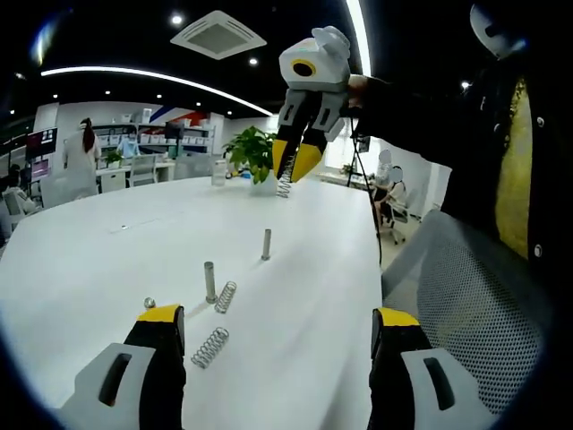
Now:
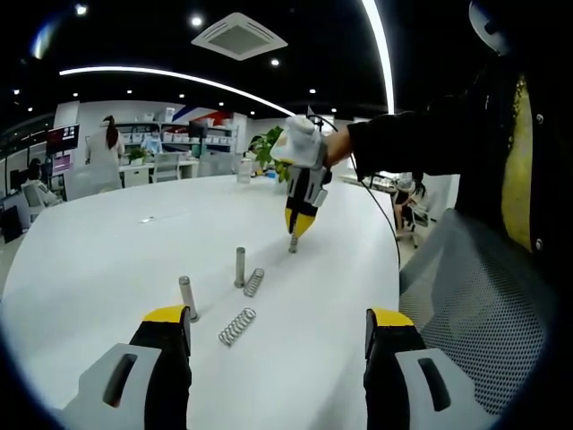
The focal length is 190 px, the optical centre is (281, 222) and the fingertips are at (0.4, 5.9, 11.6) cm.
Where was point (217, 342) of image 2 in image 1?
[190, 365]
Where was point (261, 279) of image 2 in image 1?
[233, 292]
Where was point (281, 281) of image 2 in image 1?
[255, 294]
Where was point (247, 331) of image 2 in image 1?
[221, 351]
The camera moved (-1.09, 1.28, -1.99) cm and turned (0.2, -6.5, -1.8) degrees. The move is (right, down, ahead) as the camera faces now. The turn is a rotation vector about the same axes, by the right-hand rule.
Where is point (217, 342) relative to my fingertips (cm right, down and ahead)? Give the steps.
Same point in image 1: (190, 365)
Lens distortion: too large to triangulate
Depth by eye ≈ 15.9 cm
Right of the camera ≈ -6.6 cm
Down from the camera ≈ 12.3 cm
From the fingertips = (right, down, depth) - fingertips = (-6.6, 12.3, 15.9) - (0.4, 5.9, 11.6) = (-7.0, 6.4, 4.3) cm
Would the fingertips close on that exact spot? no
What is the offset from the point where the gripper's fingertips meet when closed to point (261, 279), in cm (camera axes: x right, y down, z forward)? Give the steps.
Same point in image 1: (233, 292)
Lens distortion: too large to triangulate
Depth by eye ≈ 27.5 cm
Right of the camera ≈ -2.9 cm
Down from the camera ≈ 8.4 cm
From the fingertips = (right, down, depth) - fingertips = (-2.9, 8.4, 27.5) - (0.4, 5.9, 11.6) = (-3.3, 2.5, 15.9) cm
Would the fingertips close on that exact spot? no
